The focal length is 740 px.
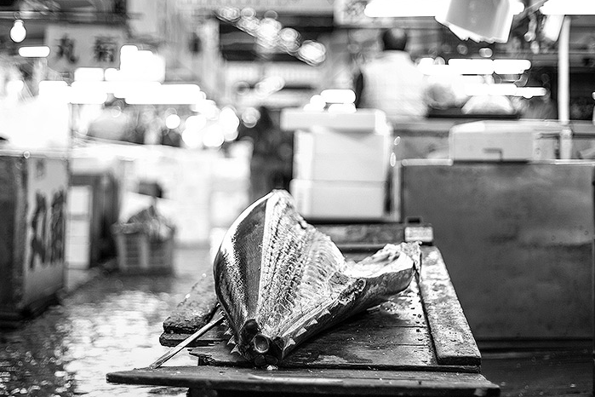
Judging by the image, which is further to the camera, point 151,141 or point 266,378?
point 151,141

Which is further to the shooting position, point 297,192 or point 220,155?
point 220,155

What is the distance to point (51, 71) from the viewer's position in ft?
35.0

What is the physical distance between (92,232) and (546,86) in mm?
7458

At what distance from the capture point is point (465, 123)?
24.3 feet

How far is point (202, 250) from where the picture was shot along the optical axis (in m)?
13.6

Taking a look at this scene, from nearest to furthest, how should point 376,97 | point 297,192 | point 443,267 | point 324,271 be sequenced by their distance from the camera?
point 324,271, point 443,267, point 297,192, point 376,97

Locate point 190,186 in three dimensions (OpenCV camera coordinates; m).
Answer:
(-2.09, -0.22, 14.32)

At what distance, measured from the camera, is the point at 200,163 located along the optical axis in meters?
14.4

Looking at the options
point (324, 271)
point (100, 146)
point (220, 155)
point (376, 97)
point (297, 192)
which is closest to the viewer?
point (324, 271)

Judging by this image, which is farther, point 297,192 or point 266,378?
point 297,192

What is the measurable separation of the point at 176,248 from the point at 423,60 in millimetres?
6151

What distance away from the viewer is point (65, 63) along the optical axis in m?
8.69

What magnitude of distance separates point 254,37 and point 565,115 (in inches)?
665

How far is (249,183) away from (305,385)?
1036 cm

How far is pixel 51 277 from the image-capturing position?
24.5 ft

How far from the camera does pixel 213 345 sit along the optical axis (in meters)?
2.59

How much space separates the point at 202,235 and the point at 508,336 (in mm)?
9401

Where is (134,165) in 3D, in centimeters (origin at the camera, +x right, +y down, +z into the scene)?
(-318, -64, 1422)

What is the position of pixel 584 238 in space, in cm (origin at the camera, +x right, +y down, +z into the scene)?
(228, 32, 592)

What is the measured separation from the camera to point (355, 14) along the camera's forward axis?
9407 mm

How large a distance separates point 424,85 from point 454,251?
2.49 meters

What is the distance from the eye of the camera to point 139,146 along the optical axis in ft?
52.6
